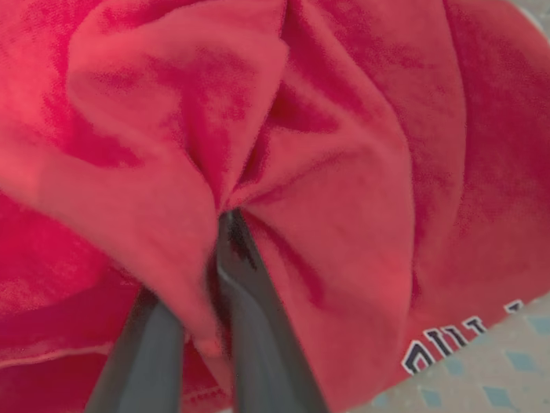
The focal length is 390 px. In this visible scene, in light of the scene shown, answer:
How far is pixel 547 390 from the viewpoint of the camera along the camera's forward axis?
120 mm

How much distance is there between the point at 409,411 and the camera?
142 mm

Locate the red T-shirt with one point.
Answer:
(165,78)

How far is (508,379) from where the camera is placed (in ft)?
0.42

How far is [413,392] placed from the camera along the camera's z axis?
14.4 centimetres

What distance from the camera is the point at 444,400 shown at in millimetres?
137

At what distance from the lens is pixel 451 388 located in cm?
13.7
